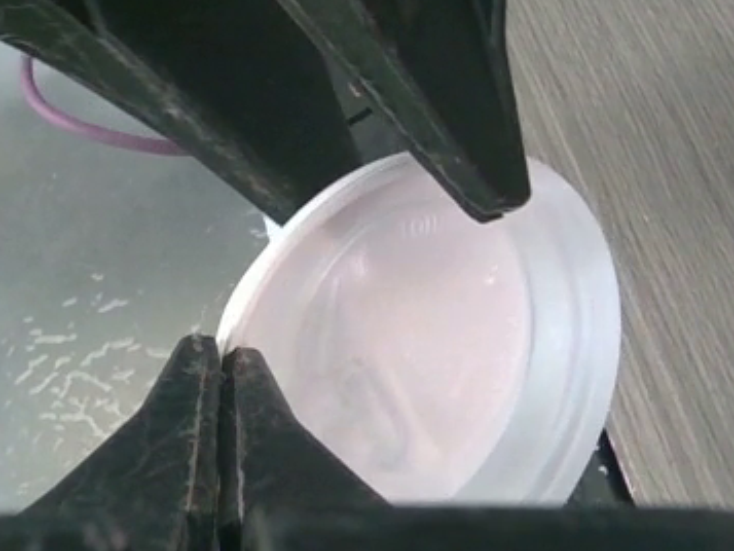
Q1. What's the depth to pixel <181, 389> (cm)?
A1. Around 11.4 centimeters.

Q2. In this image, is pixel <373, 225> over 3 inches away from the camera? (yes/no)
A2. Yes.

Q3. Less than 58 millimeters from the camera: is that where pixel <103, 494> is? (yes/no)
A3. No.

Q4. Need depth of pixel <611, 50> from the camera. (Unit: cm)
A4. Around 41.1 centimeters.

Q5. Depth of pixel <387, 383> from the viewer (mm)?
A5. Around 174 millimeters.

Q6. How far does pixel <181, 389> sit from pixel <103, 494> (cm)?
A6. Around 3.4 centimeters.

